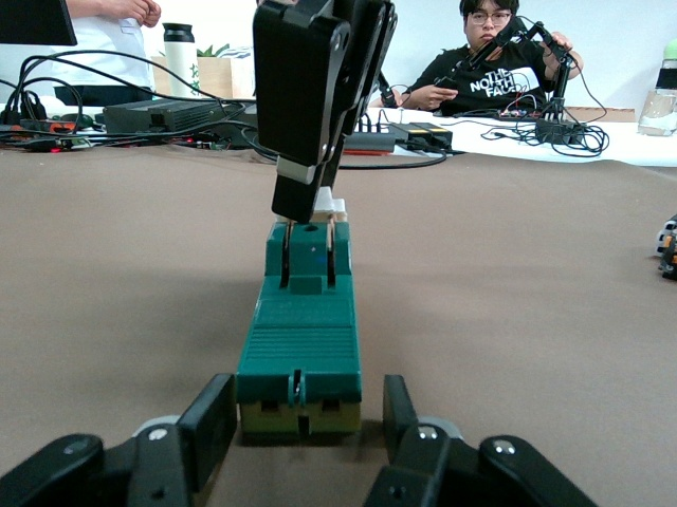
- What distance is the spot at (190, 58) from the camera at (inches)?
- 38.2 inches
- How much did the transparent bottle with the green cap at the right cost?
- The price of the bottle cannot be determined from the photo.
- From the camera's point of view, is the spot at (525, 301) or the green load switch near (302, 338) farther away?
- the spot at (525, 301)
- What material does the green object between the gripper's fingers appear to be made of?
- It appears to be made of hard plastic.
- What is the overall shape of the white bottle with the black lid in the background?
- Tall and roughly cylindrical.
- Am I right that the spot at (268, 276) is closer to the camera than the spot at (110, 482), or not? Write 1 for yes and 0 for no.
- 0
